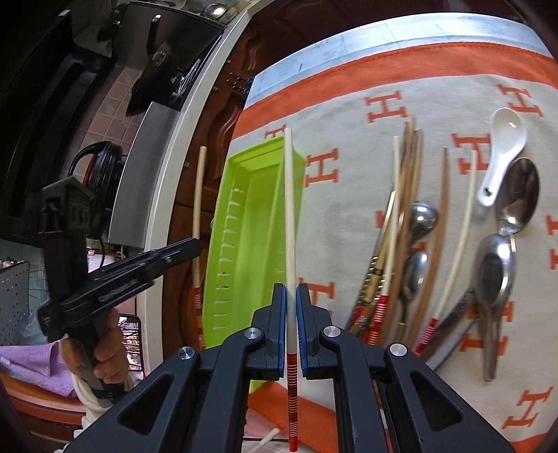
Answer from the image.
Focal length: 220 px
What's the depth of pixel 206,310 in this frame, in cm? 27.9 cm.
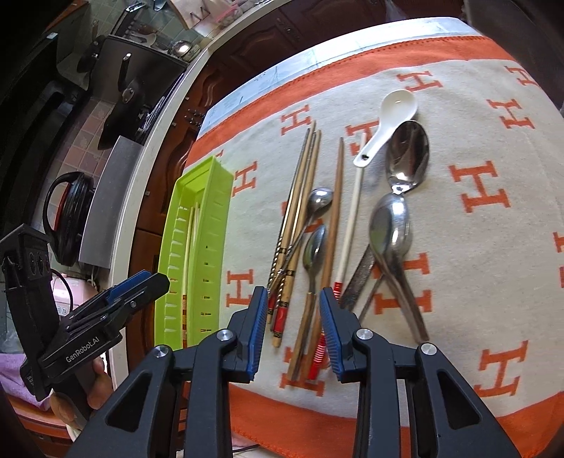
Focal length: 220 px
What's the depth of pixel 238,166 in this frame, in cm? 30.9 cm.
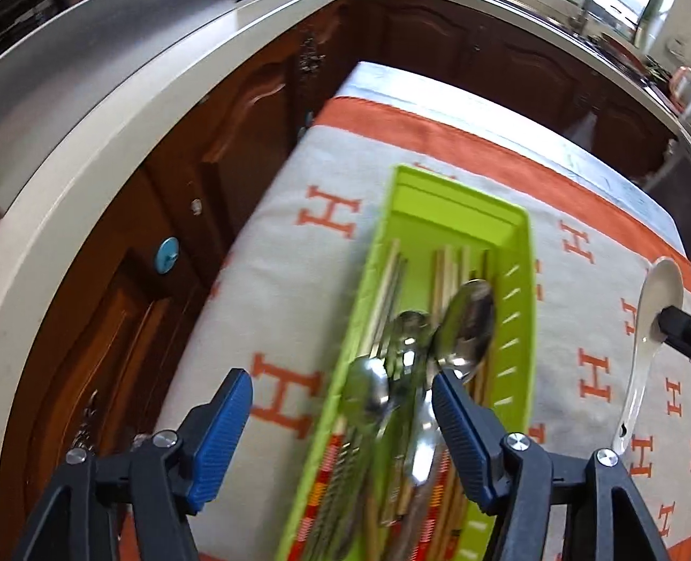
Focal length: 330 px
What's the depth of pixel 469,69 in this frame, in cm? 75.9 cm.
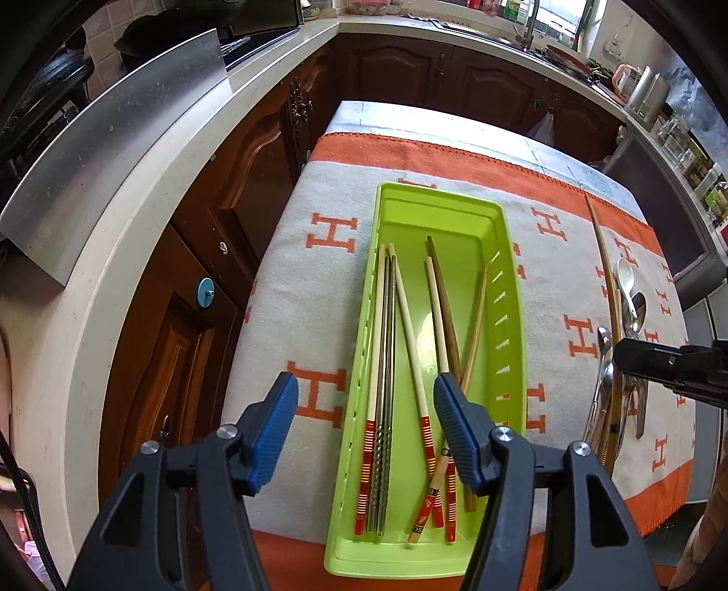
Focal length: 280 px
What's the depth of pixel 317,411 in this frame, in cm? 19.7 cm.
